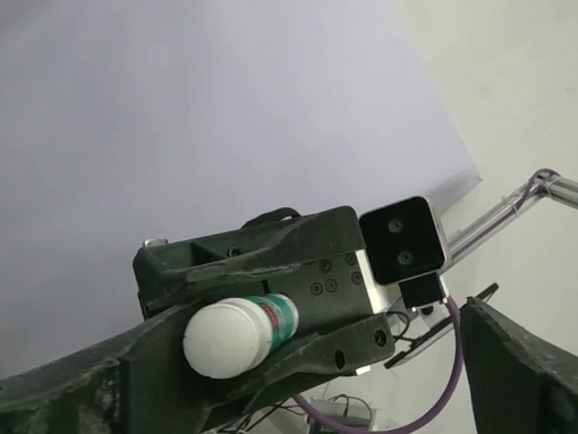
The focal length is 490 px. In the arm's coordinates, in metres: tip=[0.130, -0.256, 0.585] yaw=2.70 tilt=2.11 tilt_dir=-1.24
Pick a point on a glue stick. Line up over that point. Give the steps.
Glue stick: at (239, 328)
Where the gripper would land: (277, 353)
Gap right in the image ≈ -0.012 m
Gap up in the image ≈ -0.026 m (measured parallel to the ground, though from here the point appears above the landing spot)
Image right, in the arm's axes = (cos(yaw), sin(yaw)) = (cos(2.70), sin(2.70)) = (-0.904, 0.427)
Image up, in the arm's axes = (-sin(yaw), cos(yaw)) = (-0.427, -0.904)
Move = gap right × image right + gap up × image up = -0.012 × (-0.904, 0.427) + (-0.026) × (-0.427, -0.904) = (0.022, 0.018) m
Target = tip + move = (0.130, -0.256) + (0.022, 0.018) = (0.152, -0.238) m
Length of the move = √(0.022² + 0.018²) = 0.028 m
Lined up before moving (within 0.02 m)? 0.028 ≥ 0.02, so no
